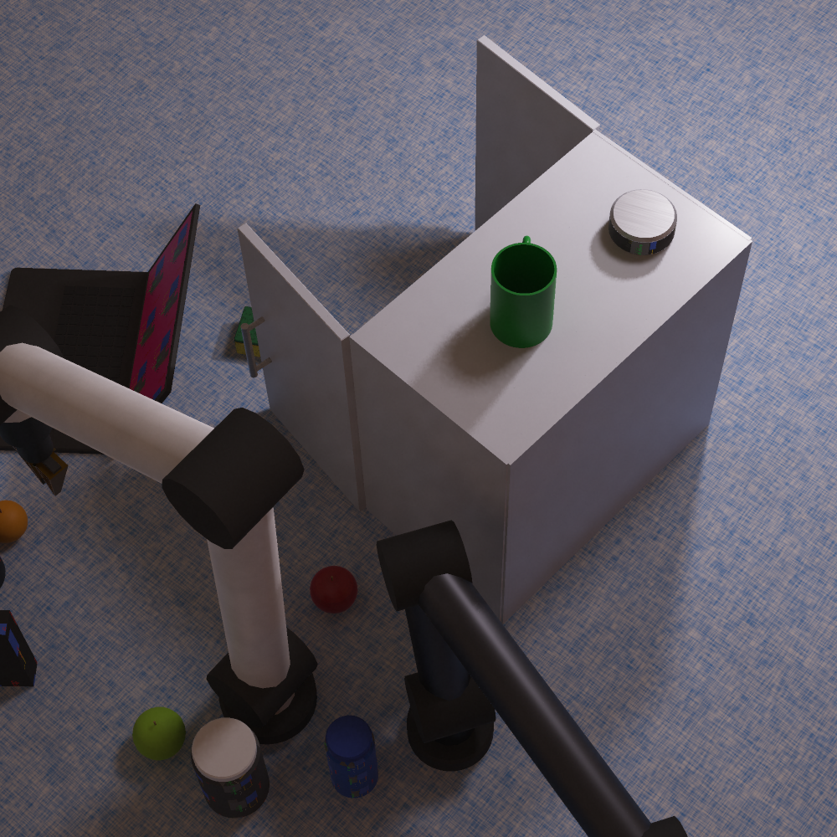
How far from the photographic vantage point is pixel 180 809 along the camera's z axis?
2.28 meters

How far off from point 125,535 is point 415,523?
43.4 cm

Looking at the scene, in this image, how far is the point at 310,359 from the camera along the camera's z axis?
2272 millimetres

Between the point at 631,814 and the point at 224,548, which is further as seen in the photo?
the point at 631,814

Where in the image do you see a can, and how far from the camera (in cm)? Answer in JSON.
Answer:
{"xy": [642, 222], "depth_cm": 216.2}

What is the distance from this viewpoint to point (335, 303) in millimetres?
2699

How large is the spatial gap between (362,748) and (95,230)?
105.6cm

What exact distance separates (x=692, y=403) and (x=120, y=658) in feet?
2.90

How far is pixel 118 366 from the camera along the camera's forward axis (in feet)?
8.63

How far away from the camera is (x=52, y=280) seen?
8.921ft

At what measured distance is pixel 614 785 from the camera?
1977mm

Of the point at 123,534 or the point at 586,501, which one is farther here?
the point at 123,534

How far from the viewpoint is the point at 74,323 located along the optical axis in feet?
8.77

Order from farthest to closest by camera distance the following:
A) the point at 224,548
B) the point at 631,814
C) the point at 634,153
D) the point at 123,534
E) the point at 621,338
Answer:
the point at 634,153
the point at 123,534
the point at 621,338
the point at 631,814
the point at 224,548

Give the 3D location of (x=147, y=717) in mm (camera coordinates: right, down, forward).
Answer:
(-360, 398, 2278)

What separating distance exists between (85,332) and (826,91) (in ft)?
4.27

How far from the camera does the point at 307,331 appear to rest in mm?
2213

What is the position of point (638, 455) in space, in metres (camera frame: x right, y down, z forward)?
(0.307, 0.052, 2.394)
